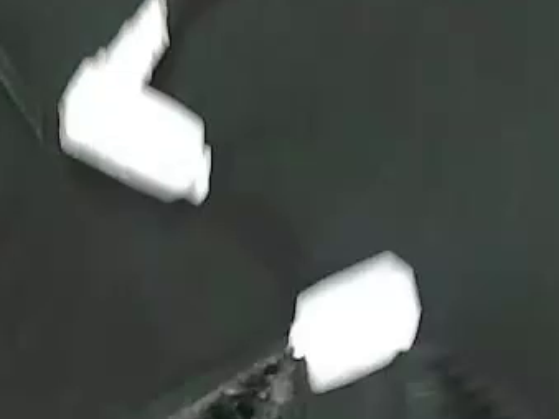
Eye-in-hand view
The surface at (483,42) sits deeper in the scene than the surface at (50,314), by 7.2 centimetres.
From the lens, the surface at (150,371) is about 31.0 centimetres away.
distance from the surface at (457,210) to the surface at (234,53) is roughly 12.9 centimetres
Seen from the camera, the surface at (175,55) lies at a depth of 32.0 centimetres.
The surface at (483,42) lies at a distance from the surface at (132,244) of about 19.7 centimetres.
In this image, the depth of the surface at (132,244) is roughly 31.0 centimetres.
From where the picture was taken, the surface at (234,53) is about 32.9 centimetres away.
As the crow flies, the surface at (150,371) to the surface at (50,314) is 4.5 centimetres.
